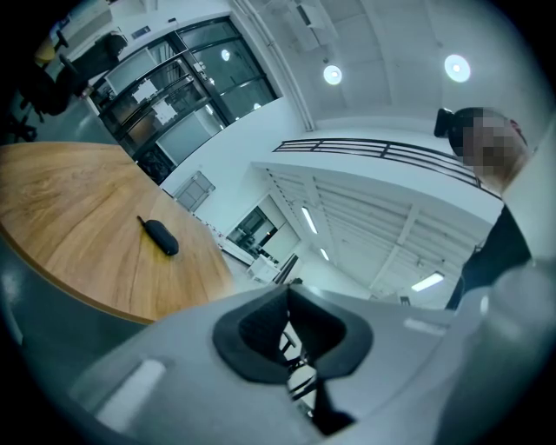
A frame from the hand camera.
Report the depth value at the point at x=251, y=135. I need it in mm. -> About 2963 mm from the camera.
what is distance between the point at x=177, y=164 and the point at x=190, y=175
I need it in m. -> 0.478 m
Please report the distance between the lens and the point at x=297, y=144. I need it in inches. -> Maybe 118.1 in.
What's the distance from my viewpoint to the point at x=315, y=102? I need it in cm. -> Approximately 298.2 cm.
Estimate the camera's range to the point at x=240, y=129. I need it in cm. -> It's about 277.3 cm away.
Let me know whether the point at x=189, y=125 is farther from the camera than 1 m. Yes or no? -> yes
